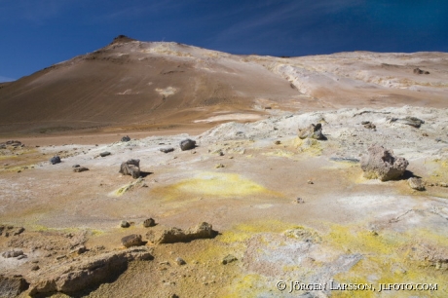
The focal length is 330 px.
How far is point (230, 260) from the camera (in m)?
4.018
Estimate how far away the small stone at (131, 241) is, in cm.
441.0
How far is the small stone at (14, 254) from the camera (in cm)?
430.7
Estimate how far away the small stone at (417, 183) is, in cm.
576.4
